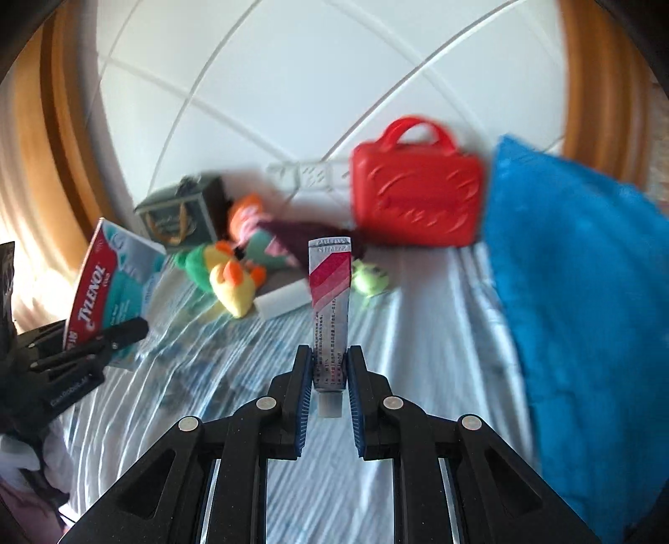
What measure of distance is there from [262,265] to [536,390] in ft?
1.743

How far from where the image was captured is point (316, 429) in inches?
12.40

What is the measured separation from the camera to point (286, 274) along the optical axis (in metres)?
0.553

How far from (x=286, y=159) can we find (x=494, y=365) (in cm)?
67.5

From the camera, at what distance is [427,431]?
0.204 feet

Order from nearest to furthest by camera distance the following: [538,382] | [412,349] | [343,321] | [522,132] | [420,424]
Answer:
1. [420,424]
2. [343,321]
3. [538,382]
4. [412,349]
5. [522,132]

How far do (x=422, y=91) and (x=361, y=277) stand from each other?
1.547 ft

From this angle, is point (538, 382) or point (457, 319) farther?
point (457, 319)

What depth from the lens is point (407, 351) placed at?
38.9 cm

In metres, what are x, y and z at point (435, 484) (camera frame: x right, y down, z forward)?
(0.025, 0.047, 0.043)

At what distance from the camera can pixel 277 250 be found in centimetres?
52.6

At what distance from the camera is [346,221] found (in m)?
0.739

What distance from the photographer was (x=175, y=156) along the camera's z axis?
2.145 feet

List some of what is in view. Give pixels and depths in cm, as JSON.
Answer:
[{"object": "tabletop", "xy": [418, 318], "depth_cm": 43.3}, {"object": "ointment tube", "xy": [330, 301], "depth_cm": 11.8}, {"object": "white tiled wall", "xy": [293, 75], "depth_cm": 47.5}]

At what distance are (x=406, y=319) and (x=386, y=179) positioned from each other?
275 mm

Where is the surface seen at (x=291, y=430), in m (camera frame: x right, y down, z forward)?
(-0.012, 0.044, 0.069)

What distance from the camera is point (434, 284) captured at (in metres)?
0.488

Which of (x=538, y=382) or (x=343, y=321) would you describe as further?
(x=538, y=382)
